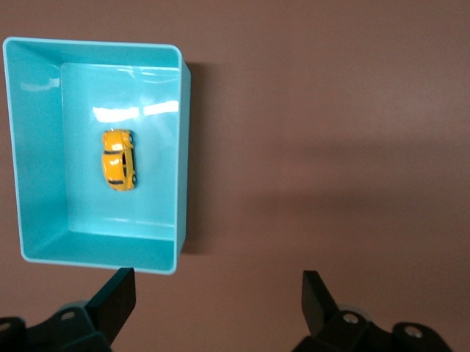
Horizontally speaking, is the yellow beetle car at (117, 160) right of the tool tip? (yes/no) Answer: no
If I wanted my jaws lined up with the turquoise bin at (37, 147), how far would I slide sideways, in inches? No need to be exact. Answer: Best guess: 12 in left.
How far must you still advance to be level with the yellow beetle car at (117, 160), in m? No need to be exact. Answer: It's 0.30 m.
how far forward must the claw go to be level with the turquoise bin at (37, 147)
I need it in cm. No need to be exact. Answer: Close to 28 cm.
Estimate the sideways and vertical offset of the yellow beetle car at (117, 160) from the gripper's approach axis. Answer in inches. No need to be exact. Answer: It's 7 in left and 3 in up in the gripper's frame.
